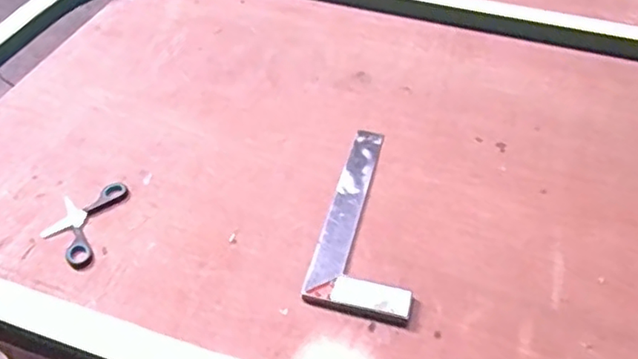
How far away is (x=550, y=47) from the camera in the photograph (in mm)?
1026

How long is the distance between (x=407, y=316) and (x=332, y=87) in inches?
17.31

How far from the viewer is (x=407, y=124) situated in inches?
34.82

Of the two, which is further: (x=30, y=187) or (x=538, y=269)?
(x=30, y=187)

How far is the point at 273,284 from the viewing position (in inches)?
27.28

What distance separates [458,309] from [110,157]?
526 millimetres

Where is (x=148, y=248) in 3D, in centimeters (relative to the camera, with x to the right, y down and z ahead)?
(-21.3, 8.6, 72.9)

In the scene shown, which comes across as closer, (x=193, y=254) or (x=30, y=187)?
(x=193, y=254)

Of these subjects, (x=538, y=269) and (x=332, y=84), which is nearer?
(x=538, y=269)

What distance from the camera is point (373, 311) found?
654mm

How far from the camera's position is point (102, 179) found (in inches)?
31.91

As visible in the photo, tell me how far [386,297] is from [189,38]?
631 millimetres

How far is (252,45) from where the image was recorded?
1.053 metres

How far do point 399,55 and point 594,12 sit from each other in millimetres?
386

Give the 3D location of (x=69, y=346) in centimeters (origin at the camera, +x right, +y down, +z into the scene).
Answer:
(-25.4, 17.1, 59.5)

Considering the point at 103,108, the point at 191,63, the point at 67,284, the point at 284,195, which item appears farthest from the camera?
the point at 191,63

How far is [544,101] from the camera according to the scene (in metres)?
0.920

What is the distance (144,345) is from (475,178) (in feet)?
1.568

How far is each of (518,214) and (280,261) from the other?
0.315m

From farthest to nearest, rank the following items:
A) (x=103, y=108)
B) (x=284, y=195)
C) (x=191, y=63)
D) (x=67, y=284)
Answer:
(x=191, y=63)
(x=103, y=108)
(x=284, y=195)
(x=67, y=284)

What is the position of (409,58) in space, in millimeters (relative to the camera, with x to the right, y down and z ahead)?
(156, -207, 1005)

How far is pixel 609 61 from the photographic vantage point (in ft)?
3.251

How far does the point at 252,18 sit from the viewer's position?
1.111 m
